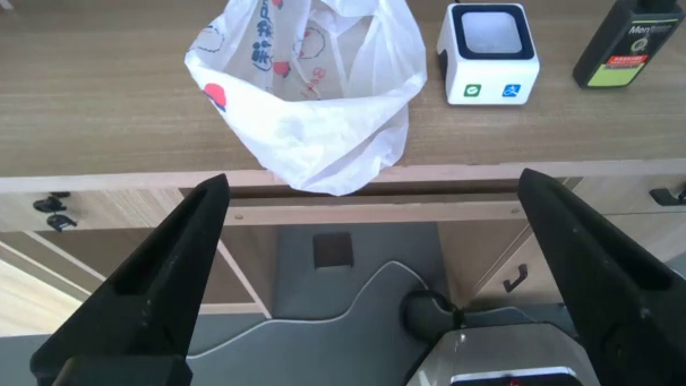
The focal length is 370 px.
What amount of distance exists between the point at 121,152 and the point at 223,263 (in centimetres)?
62.6

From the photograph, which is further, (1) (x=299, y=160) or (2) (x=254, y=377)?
(2) (x=254, y=377)

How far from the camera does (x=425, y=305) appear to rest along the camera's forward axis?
40.57 inches

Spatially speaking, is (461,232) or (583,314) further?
(461,232)

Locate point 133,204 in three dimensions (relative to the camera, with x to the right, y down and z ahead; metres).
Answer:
(-0.273, 0.015, 0.480)

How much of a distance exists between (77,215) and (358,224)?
78.9 cm

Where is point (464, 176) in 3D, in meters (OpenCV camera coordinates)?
(0.137, -0.018, 0.422)

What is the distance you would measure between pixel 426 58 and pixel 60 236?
2.140ft

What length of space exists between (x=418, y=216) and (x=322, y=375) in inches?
24.33

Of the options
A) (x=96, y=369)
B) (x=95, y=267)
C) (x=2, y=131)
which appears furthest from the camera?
(x=95, y=267)

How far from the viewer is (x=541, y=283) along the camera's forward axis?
844mm

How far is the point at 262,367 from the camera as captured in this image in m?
0.955

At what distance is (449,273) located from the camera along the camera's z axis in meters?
1.038

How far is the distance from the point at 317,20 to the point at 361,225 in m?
0.720

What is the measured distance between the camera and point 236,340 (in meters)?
0.990

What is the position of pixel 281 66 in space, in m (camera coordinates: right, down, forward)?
(-0.080, -0.164, 0.488)

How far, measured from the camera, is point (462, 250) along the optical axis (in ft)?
3.070

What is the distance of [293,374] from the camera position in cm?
94.7

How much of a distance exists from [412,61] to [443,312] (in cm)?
76.3

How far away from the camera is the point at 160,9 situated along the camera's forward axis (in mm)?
581

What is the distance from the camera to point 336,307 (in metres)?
1.033

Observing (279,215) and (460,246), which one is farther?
(460,246)

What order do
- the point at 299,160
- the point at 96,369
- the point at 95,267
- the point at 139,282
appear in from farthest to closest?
the point at 95,267 → the point at 299,160 → the point at 139,282 → the point at 96,369
